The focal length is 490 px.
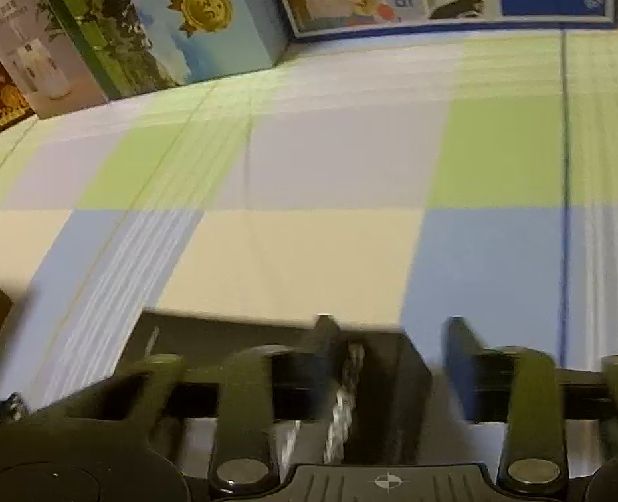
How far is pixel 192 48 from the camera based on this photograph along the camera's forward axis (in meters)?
0.410

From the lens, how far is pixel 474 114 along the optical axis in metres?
0.294

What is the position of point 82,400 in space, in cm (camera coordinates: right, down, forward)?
(-4.0, 2.6, 7.7)

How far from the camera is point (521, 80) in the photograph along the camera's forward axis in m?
0.298

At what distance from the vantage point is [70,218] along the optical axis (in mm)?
382

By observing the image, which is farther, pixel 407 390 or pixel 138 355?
pixel 138 355

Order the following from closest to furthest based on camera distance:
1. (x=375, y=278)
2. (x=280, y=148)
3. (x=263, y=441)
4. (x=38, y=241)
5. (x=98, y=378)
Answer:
1. (x=263, y=441)
2. (x=375, y=278)
3. (x=98, y=378)
4. (x=280, y=148)
5. (x=38, y=241)

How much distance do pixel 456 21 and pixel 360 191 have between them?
179mm

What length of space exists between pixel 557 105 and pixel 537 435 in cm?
27.0

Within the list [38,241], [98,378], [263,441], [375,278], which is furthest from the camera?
[38,241]

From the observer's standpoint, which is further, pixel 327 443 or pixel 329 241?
pixel 329 241

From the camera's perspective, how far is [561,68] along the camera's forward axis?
0.963 feet

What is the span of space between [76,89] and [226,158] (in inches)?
10.35

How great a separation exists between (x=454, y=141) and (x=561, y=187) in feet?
0.243

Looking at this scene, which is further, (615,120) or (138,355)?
(615,120)

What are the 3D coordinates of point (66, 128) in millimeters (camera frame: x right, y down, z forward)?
(-275, -128, 497)

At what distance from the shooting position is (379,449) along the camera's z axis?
15.3cm

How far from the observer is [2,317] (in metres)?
0.334

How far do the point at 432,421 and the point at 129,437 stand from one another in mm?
155

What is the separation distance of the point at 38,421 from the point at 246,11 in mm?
371

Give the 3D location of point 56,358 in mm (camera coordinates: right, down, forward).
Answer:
(-168, 73, 293)

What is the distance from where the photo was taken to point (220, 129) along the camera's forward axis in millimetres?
379

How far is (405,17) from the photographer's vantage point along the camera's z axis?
0.365 metres
